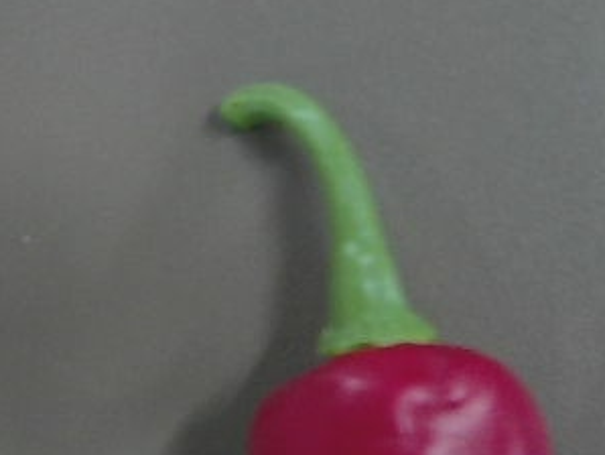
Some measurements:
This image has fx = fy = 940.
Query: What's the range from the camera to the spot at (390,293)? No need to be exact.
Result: 15cm
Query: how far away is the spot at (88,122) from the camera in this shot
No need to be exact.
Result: 17cm
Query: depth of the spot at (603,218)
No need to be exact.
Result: 16cm
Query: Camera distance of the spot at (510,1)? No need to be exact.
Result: 16cm
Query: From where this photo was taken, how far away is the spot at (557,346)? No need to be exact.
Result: 16cm
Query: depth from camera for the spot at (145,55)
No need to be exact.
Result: 17cm
